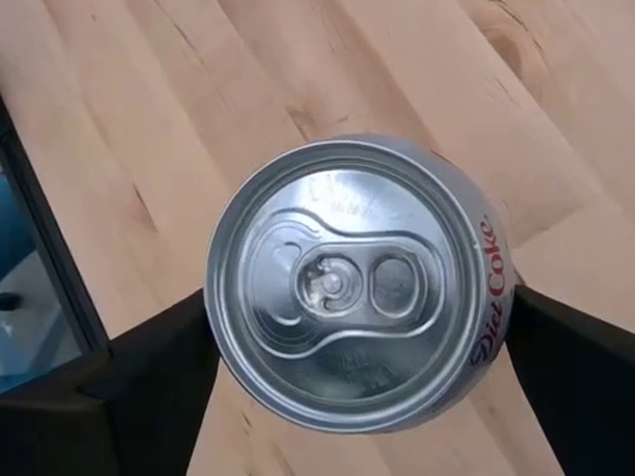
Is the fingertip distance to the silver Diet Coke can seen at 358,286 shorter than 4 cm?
yes
